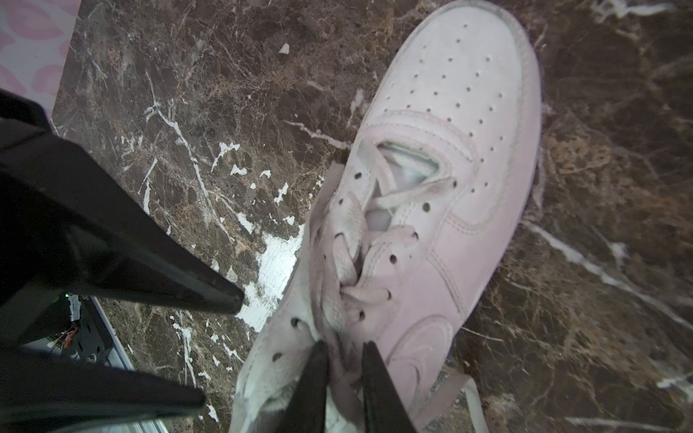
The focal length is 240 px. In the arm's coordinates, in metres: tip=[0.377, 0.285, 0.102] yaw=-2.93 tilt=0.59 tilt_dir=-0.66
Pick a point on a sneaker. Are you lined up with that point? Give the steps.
Sneaker: at (412, 220)
Spot straight below the gripper: (342, 356)
Offset right in the image ≈ 0.024 m
Offset up in the image ≈ 0.049 m
Image right, in the arm's axes = (cos(yaw), sin(yaw)) = (cos(-2.93), sin(-2.93)) = (-0.978, -0.210)
Image up, in the arm's axes = (-sin(yaw), cos(yaw)) = (0.210, -0.978)
Move = offset right × image right + offset up × image up = 0.024 × (-0.978, -0.210) + 0.049 × (0.210, -0.978) = (-0.013, -0.053) m
Target = tip + move = (0.377, 0.285) + (-0.013, -0.053) = (0.364, 0.232) m
Distance to move = √((-0.013)² + (-0.053)²) = 0.055 m
Lined up (within 0.02 m)? 0.055 ≥ 0.02, so no
